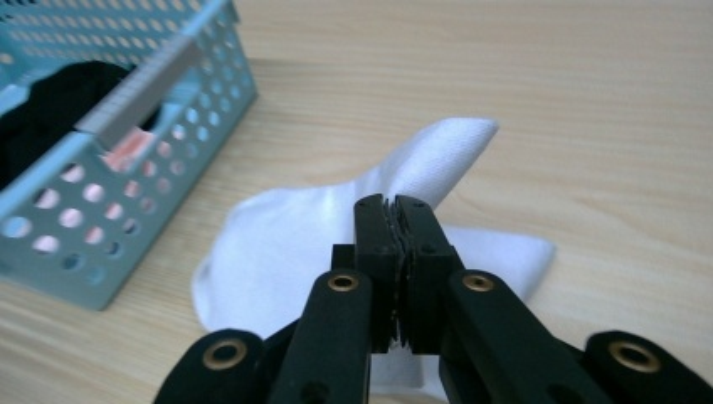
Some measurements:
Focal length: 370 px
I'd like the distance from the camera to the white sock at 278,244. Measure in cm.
Maybe 20.3 centimetres.

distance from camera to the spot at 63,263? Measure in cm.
That's 16.8 centimetres.

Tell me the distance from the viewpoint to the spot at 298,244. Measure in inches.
Looks like 7.9 inches.

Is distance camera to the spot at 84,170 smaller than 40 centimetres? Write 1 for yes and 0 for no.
1

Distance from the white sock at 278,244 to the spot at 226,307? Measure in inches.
I'd say 1.6 inches.

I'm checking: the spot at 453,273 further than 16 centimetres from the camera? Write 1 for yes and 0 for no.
0

